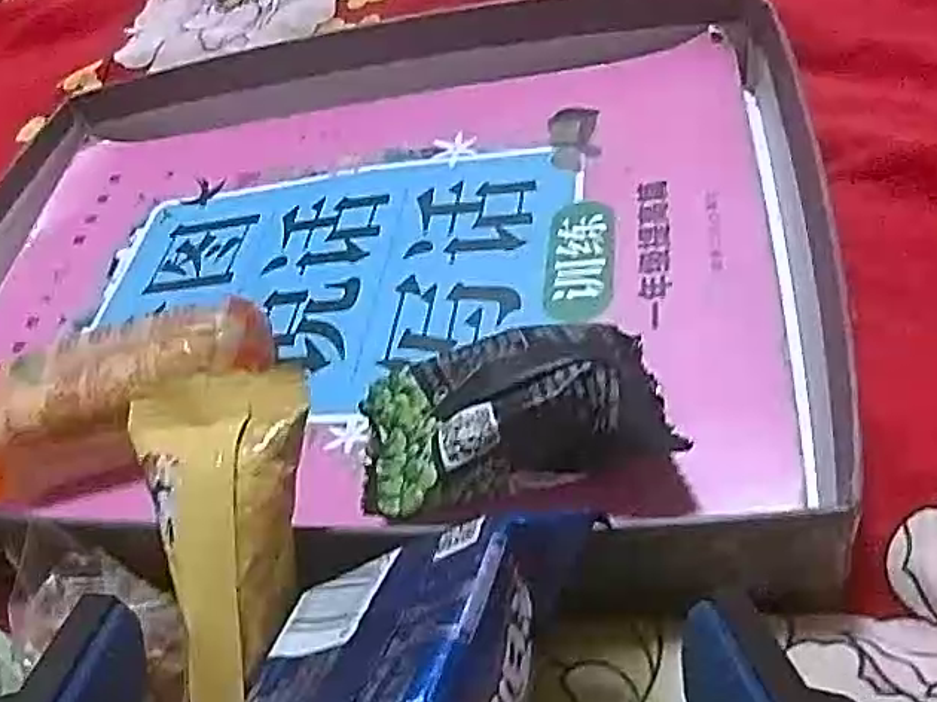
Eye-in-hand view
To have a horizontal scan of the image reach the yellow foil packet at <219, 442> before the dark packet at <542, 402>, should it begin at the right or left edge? left
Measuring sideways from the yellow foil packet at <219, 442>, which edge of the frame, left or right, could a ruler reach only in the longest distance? right
